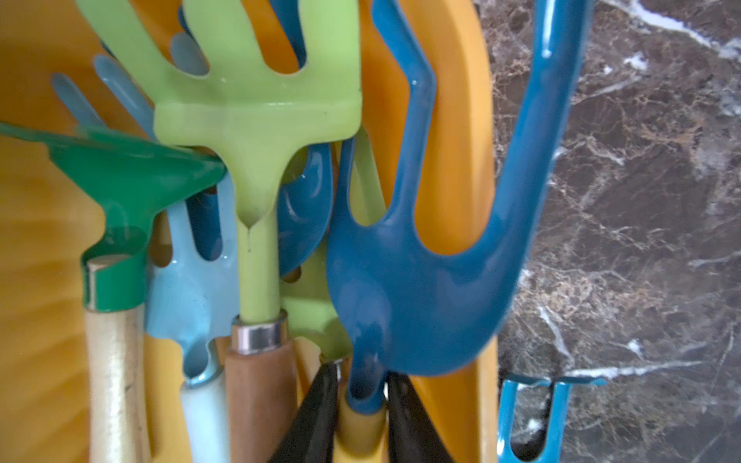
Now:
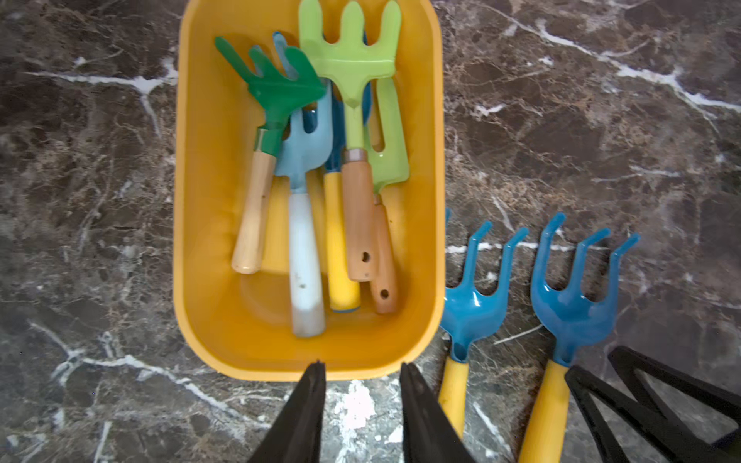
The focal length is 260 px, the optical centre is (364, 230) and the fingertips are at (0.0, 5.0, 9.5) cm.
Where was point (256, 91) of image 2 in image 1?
[73, 167]
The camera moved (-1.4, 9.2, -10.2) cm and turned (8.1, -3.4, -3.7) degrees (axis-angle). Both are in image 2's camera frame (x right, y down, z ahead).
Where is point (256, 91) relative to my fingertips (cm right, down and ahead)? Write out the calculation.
Same point in image 1: (73, 167)
Lens distortion: small
Corrected for the turn = (73, 167) rotated by (-8.1, 3.4, 3.7) degrees = (116, 191)
Shift in x = 116 - 256 = -140 px
Pixels from centre = 116 - 364 = -248 px
Depth = (focal length × move right - pixels from centre × move ahead) / shift = (260 × (-1.4) - (-248) × (-10.2)) / (-140) = (-364 - 2529.6) / (-140) = -2893.6 / (-140) = 20.7 cm
Right of the camera ≈ -8.5 cm
Down from the camera ≈ -10.3 cm
Offset = (right, down, depth) - fingertips = (-8.5, -10.3, 20.7) - (0.0, 5.0, 9.5) = (-8.5, -15.3, 11.2) cm
Between the fingers? no
